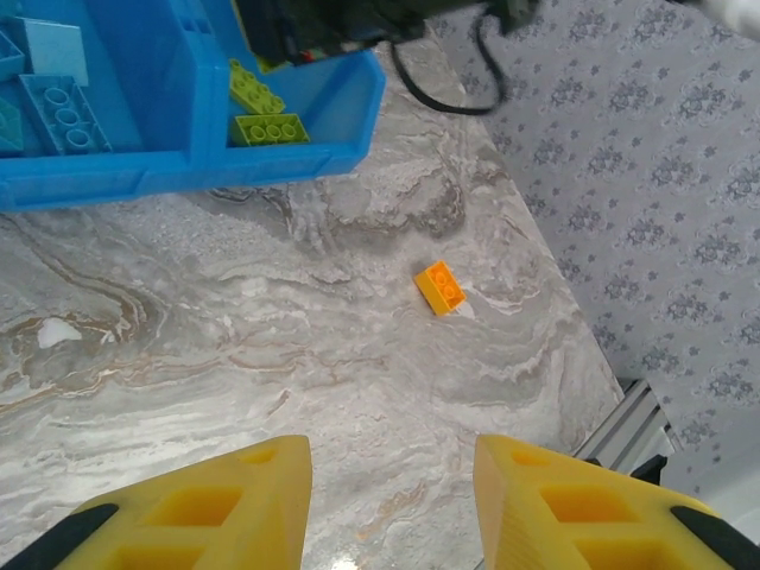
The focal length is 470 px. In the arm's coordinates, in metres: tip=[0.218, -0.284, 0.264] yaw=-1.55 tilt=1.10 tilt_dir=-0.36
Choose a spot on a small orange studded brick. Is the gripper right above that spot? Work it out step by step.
Small orange studded brick: pixel (436, 282)
Where the gripper would land: (140, 520)
Gap right in the image: about 0.213 m
Gap up in the image: about 0.220 m
Image right, in the arm's axes = (cos(yaw), sin(yaw)) = (cos(-1.55), sin(-1.55)) = (0.021, -1.000)
Image up, in the arm's axes = (-sin(yaw), cos(yaw)) = (1.000, 0.021)
Move = gap right * image right + gap up * image up = 0.213 * (0.021, -1.000) + 0.220 * (1.000, 0.021) = (0.224, -0.208) m
Goal = tip + move = (0.218, -0.284) + (0.224, -0.208) = (0.442, -0.492) m
Length of the move = sqrt(0.224^2 + (-0.208)^2) = 0.306 m
Lined up (within 0.02 m)? 0.306 >= 0.02, so no
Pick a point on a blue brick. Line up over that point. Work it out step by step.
Blue brick: pixel (59, 112)
Where the gripper would land: (140, 520)
Gap right in the image: about -0.115 m
Gap up in the image: about 0.233 m
Image right, in the arm's axes = (cos(yaw), sin(yaw)) = (cos(-1.55), sin(-1.55)) = (0.021, -1.000)
Image up, in the arm's axes = (-sin(yaw), cos(yaw)) = (1.000, 0.021)
Move = gap right * image right + gap up * image up = -0.115 * (0.021, -1.000) + 0.233 * (1.000, 0.021) = (0.231, 0.120) m
Goal = tip + move = (0.218, -0.284) + (0.231, 0.120) = (0.449, -0.164) m
Length of the move = sqrt(0.231^2 + 0.120^2) = 0.260 m
Lined up before the move (within 0.02 m)? 0.260 >= 0.02, so no
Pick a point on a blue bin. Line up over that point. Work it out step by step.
Blue bin: pixel (159, 54)
Where the gripper would land: (140, 520)
Gap right in the image: about -0.072 m (measured parallel to the ground, though from here the point appears right of the landing spot)
Gap up in the image: about 0.267 m
Image right, in the arm's axes = (cos(yaw), sin(yaw)) = (cos(-1.55), sin(-1.55)) = (0.021, -1.000)
Image up, in the arm's axes = (-sin(yaw), cos(yaw)) = (1.000, 0.021)
Move = gap right * image right + gap up * image up = -0.072 * (0.021, -1.000) + 0.267 * (1.000, 0.021) = (0.265, 0.078) m
Goal = tip + move = (0.218, -0.284) + (0.265, 0.078) = (0.483, -0.206) m
Length of the move = sqrt(0.265^2 + 0.078^2) = 0.276 m
Lined up before the move (within 0.02 m)? 0.276 >= 0.02, so no
